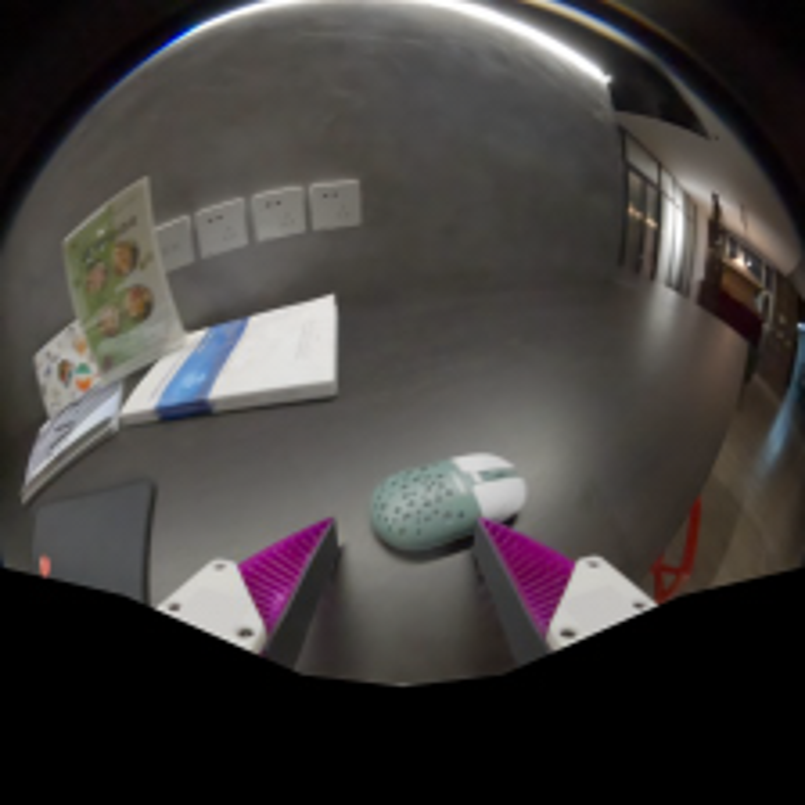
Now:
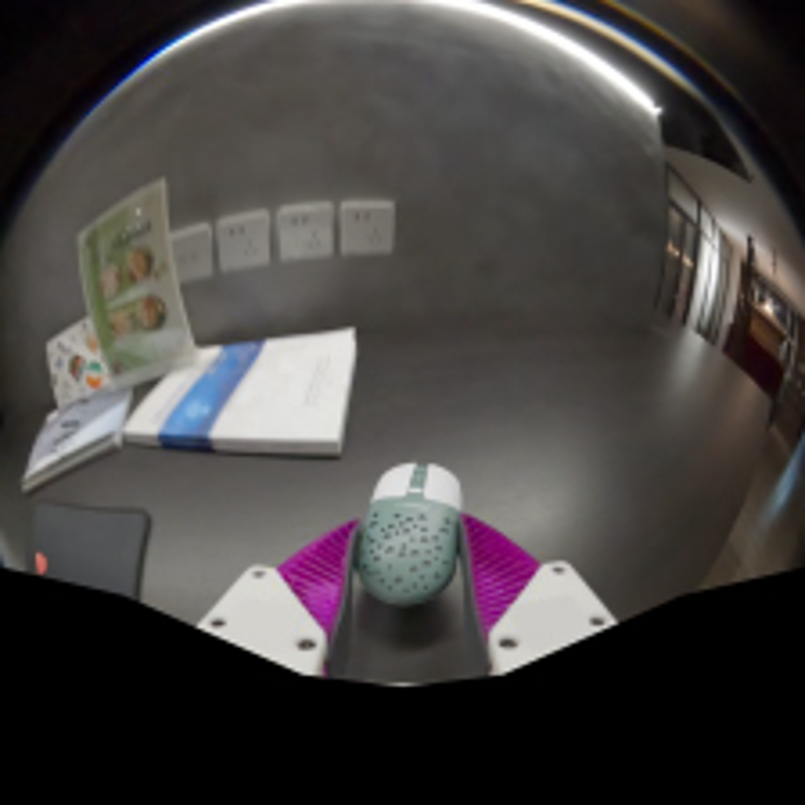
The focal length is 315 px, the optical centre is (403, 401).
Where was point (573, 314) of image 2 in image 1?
[536, 271]
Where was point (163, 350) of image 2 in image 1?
[152, 337]
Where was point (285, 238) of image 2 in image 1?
[261, 221]
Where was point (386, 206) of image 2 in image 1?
[351, 184]
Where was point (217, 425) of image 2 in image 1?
[214, 388]
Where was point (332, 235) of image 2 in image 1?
[304, 214]
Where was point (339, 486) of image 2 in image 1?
[339, 421]
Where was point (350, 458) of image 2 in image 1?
[345, 398]
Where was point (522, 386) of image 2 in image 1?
[495, 330]
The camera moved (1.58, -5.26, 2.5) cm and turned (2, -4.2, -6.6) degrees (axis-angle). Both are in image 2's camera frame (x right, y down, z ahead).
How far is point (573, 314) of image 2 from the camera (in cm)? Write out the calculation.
In image 1: (536, 271)
Lens distortion: too large to triangulate
Depth by eye ≈ 67.1 cm
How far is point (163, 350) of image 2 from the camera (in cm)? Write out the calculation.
In image 1: (152, 337)
Lens distortion: too large to triangulate
Depth by eye ≈ 38.2 cm
